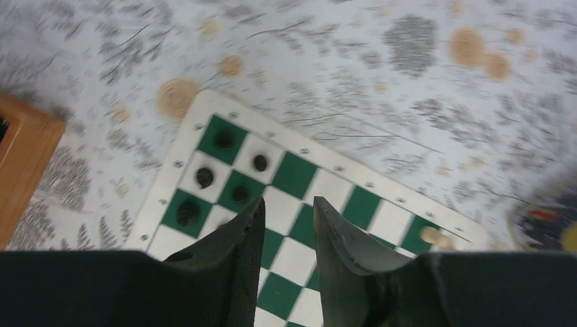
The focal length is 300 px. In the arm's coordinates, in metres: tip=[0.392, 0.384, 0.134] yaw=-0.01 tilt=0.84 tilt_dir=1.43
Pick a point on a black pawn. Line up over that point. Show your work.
Black pawn: at (189, 210)
Where the gripper would land: (272, 181)
Gap right in the picture ≈ -0.076 m
Gap up in the picture ≈ -0.026 m
Picture right, in the arm's axes = (cos(yaw), sin(yaw)) = (cos(-0.01), sin(-0.01)) = (1.000, -0.010)
Picture up, in the arm's axes = (-sin(yaw), cos(yaw)) = (0.010, 1.000)
Move = gap right × picture right + gap up × picture up = -0.076 × (1.000, -0.010) + (-0.026) × (0.010, 1.000) = (-0.076, -0.025) m
Goal = tip + move = (0.392, 0.384) + (-0.076, -0.025) = (0.316, 0.359) m
Distance to move = √((-0.076)² + (-0.025)²) = 0.080 m
Already lined up (within 0.02 m)? 0.080 ≥ 0.02, so no
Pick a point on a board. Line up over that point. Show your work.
Board: at (307, 172)
Where the gripper would land: (272, 181)
Gap right in the picture ≈ 0.034 m
Gap up in the picture ≈ 0.007 m
Picture right, in the arm's axes = (cos(yaw), sin(yaw)) = (cos(-0.01), sin(-0.01)) = (1.000, -0.010)
Picture up, in the arm's axes = (-sin(yaw), cos(yaw)) = (0.010, 1.000)
Move = gap right × picture right + gap up × picture up = 0.034 × (1.000, -0.010) + 0.007 × (0.010, 1.000) = (0.034, 0.007) m
Goal = tip + move = (0.392, 0.384) + (0.034, 0.007) = (0.426, 0.391) m
Distance to move = √(0.034² + 0.007²) = 0.035 m
Already lined up (within 0.02 m)? 0.035 ≥ 0.02, so no
